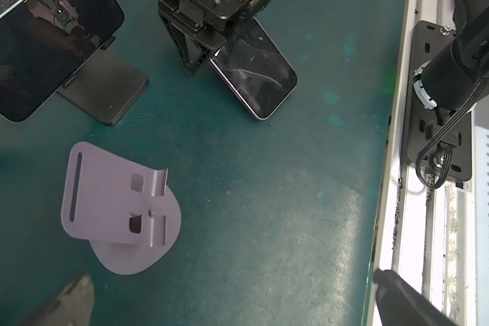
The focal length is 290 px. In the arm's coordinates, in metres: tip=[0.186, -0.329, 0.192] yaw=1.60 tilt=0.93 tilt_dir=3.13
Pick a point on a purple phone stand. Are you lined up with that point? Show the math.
Purple phone stand: pixel (121, 210)
Where the gripper would land, going straight down: (219, 284)
Error right in the picture ≈ -0.072 m
Error up in the picture ≈ 0.045 m
Picture right, in the arm's axes = (cos(yaw), sin(yaw)) = (cos(1.60), sin(1.60)) = (-0.029, 1.000)
Picture up, in the arm's axes = (-sin(yaw), cos(yaw)) = (-1.000, -0.029)
Move = error right · picture right + error up · picture up = -0.072 · (-0.029, 1.000) + 0.045 · (-1.000, -0.029) = (-0.043, -0.073) m
Target = tip + move = (0.186, -0.329) + (-0.043, -0.073) = (0.143, -0.402) m
Distance to move = √((-0.043)² + (-0.073)²) = 0.085 m
Lined up (within 0.02 m)? 0.085 ≥ 0.02, so no
